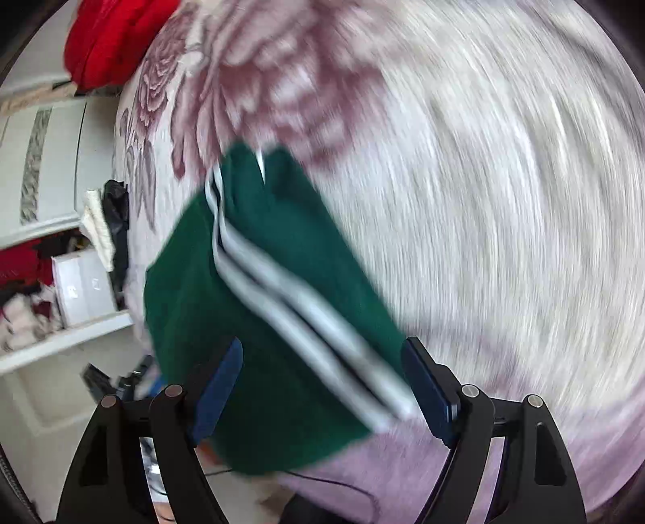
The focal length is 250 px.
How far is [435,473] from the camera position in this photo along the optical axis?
0.144 m

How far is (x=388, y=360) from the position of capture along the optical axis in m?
0.152

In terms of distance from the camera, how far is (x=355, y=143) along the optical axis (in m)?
0.135

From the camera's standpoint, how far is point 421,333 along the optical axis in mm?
140

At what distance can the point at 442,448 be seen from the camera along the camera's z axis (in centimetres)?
13.8

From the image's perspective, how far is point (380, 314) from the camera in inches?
6.09

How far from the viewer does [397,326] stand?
14.8 centimetres

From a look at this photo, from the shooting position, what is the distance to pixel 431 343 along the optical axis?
13.7 cm

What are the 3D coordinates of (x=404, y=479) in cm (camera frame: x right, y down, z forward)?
(7.8, 19.5, 16.4)

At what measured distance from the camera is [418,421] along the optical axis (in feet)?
0.481
